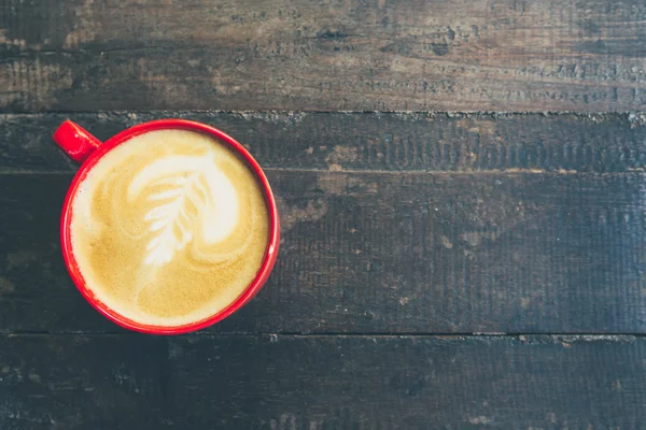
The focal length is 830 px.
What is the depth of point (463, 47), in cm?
43.0
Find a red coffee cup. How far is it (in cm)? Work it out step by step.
Pixel: (90, 158)
Edge pixels: (54, 134), (256, 291)
Size in pixels = sqrt((256 - 54)**2 + (291 - 134)**2) = 256 px
Physical size ~ 11.3 cm
Depth = focal length * physical size / size in pixels = 830 * 11.3 / 256 = 36.6 cm
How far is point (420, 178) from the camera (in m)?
0.428
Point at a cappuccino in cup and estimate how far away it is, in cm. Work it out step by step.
Pixel: (169, 228)
Edge pixels: (87, 286), (251, 170)
Size in pixels = sqrt((251 - 87)**2 + (286 - 170)**2) = 201 px
Physical size ~ 9.0 cm
Depth = focal length * physical size / size in pixels = 830 * 9.0 / 201 = 37.2 cm
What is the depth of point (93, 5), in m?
0.433
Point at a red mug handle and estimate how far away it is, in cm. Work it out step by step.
Pixel: (75, 141)
Edge pixels: (57, 128), (93, 152)
Size in pixels = sqrt((93 - 57)**2 + (152 - 128)**2) = 43 px
Physical size ~ 1.9 cm
Depth = focal length * physical size / size in pixels = 830 * 1.9 / 43 = 36.7 cm
